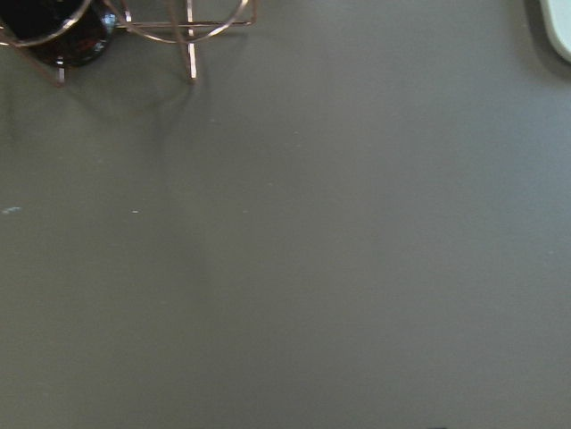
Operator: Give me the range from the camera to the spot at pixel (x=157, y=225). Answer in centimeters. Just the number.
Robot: 27.9
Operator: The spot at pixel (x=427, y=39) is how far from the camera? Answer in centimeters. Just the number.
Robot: 31.4
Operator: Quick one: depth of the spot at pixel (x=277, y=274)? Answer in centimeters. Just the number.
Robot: 28.3
